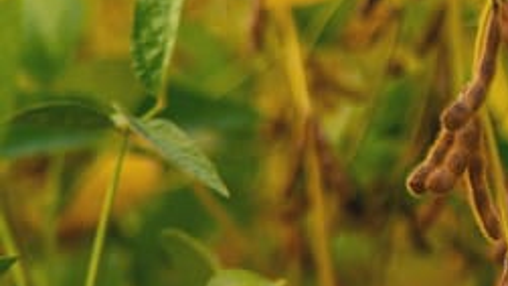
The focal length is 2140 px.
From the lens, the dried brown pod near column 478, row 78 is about 0.733 m away.
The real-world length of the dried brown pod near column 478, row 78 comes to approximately 0.043 m.
